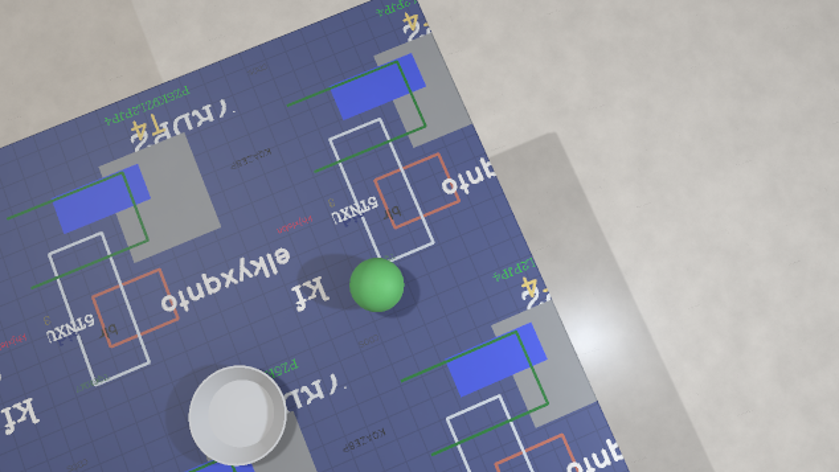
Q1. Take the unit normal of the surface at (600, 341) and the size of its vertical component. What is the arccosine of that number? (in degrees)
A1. 0

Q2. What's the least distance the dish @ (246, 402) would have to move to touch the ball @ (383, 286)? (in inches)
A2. 4.6

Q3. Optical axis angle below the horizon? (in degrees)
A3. 82

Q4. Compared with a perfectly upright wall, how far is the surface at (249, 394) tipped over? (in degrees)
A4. 90

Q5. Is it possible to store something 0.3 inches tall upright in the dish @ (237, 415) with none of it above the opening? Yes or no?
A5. Yes.

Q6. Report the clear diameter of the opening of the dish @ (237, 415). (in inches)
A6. 3.8

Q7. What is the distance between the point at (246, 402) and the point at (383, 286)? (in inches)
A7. 7.7

